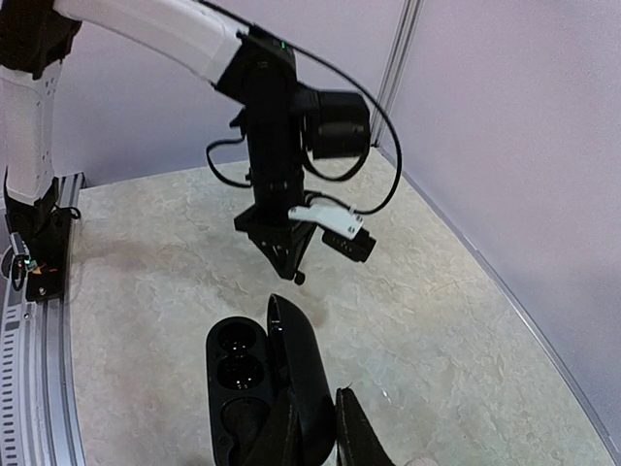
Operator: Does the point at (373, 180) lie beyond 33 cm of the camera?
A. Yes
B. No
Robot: A
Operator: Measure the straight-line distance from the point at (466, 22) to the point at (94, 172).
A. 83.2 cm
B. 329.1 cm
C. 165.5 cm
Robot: A
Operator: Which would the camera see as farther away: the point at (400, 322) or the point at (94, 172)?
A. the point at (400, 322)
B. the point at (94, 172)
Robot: B
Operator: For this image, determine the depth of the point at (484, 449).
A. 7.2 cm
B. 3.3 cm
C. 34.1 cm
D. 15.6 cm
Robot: C
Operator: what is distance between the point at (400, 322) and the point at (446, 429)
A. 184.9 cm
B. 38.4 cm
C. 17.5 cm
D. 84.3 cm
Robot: C
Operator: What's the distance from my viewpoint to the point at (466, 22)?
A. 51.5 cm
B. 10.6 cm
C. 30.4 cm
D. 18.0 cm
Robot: A
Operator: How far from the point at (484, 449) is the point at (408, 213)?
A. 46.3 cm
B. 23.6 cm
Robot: A
